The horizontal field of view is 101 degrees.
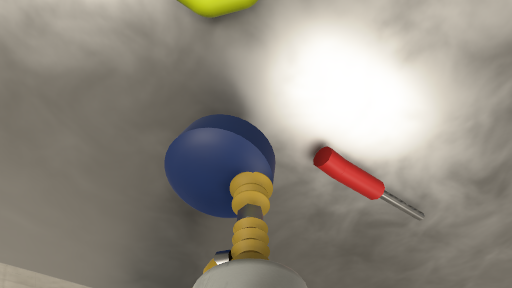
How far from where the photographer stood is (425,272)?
0.298m

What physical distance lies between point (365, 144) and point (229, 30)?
0.507ft

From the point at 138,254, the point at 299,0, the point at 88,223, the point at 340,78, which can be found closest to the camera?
the point at 299,0

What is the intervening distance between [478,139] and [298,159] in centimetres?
16.9

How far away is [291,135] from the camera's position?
19.5 cm

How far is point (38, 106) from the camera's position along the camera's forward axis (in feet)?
0.583

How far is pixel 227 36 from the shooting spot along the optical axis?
156 mm

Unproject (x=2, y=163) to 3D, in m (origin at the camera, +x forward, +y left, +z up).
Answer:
(0.202, 0.240, -0.018)

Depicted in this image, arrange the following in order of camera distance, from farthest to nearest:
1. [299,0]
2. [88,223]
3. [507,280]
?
[507,280] > [88,223] > [299,0]

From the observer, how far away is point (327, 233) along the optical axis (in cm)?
25.7

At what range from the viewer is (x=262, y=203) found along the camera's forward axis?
108mm

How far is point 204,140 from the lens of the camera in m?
0.113

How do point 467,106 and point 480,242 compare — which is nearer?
point 467,106

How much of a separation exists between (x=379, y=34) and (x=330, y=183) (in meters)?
0.138

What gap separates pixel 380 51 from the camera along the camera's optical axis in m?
0.163

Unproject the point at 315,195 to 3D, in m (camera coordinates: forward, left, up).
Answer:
(0.229, -0.064, -0.055)

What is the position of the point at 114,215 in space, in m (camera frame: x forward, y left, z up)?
(0.236, 0.157, -0.079)

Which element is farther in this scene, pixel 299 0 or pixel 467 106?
pixel 467 106

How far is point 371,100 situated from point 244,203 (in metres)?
0.144

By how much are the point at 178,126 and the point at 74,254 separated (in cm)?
23.3

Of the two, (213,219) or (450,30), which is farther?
(213,219)

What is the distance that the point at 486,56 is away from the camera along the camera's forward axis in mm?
166

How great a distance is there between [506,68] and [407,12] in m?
0.100
